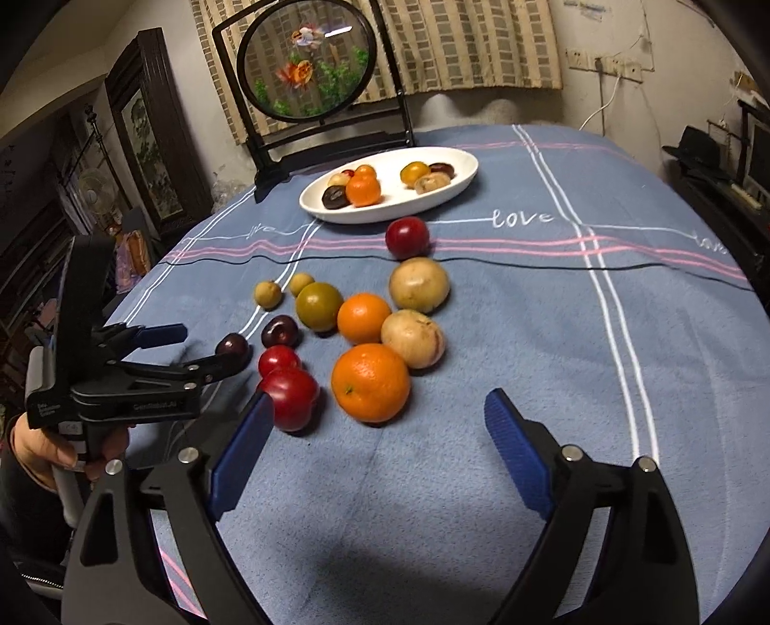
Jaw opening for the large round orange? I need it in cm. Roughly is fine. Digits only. 4
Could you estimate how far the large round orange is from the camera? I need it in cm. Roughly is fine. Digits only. 15
